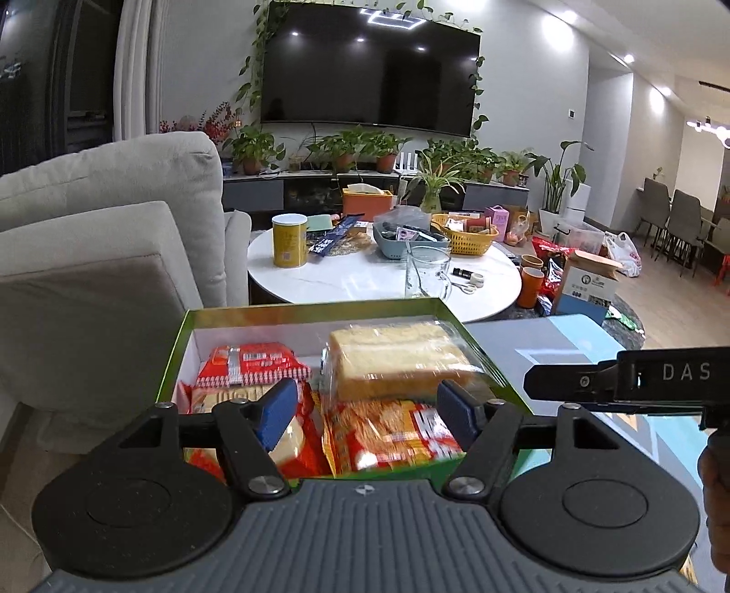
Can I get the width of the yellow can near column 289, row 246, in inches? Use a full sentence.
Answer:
From the image, the width of the yellow can near column 289, row 246 is estimated at 3.1 in.
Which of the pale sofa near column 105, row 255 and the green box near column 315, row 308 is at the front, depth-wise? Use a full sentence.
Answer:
Of the pale sofa near column 105, row 255 and the green box near column 315, row 308, the shallower in depth is the pale sofa.
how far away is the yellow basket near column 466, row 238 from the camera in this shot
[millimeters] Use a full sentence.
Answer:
The yellow basket near column 466, row 238 has a depth from the camera of 905 mm.
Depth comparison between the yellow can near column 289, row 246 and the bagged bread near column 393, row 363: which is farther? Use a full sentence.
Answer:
Between the yellow can near column 289, row 246 and the bagged bread near column 393, row 363, the object deeper in the scene is the yellow can.
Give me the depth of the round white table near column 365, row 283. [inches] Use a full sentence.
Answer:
The estimated depth of the round white table near column 365, row 283 from the camera is 29.6 in.
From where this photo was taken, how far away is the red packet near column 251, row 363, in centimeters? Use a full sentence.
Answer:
The range from the camera to the red packet near column 251, row 363 is 26.4 cm.
